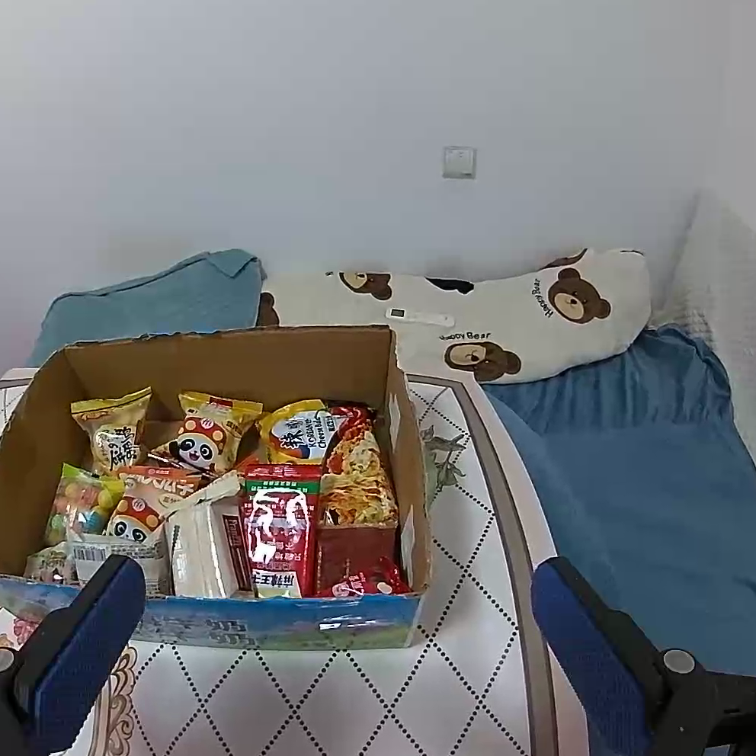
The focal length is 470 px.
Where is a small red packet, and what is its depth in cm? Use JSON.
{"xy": [278, 493], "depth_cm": 37.9}
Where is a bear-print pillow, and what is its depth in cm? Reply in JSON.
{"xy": [523, 328], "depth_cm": 109.7}
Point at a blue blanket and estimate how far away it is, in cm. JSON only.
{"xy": [634, 452], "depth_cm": 88.9}
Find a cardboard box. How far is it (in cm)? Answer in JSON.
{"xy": [278, 366], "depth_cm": 47.0}
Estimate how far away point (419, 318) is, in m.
1.191
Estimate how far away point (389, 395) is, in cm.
46.5
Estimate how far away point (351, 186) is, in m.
1.122
